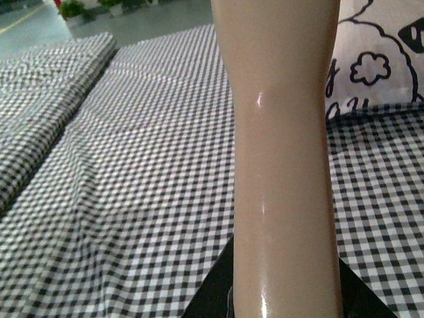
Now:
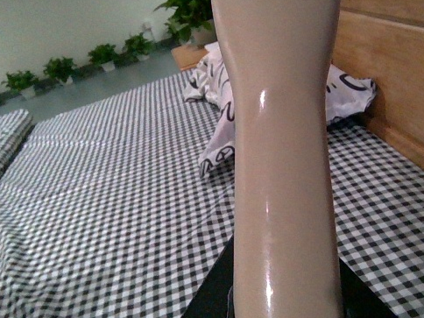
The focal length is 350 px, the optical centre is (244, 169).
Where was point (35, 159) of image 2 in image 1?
[114, 87]
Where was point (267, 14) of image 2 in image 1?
moved
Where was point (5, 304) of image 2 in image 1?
[74, 238]
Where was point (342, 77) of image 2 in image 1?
out of view
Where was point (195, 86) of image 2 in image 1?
hidden
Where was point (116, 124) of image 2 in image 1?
[195, 61]
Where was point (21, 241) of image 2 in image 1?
[93, 174]
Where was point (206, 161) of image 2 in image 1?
hidden
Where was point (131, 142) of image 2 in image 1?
[208, 84]
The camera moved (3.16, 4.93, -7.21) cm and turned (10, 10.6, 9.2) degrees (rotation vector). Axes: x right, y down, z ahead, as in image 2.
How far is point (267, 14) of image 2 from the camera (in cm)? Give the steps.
In image 1: it moved, so can't triangulate
Depth ≈ 9.3 cm
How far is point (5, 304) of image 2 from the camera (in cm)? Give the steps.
In image 1: (74, 238)
Lens distortion: small
Corrected for the turn = (74, 238) rotated by (-10, -10.6, -9.2) degrees = (-8, 355)
Shift in y = 355 - 304 = 51 px
Pixels from centre = 355 - 169 = 186 px
Depth = (focal length × move down - pixels from centre × move ahead) / shift = (350 × 4.93 - 186 × (-7.21)) / 51 = (1725.5 - (-1341.06)) / 51 = 3066.56 / 51 = 60.1 cm
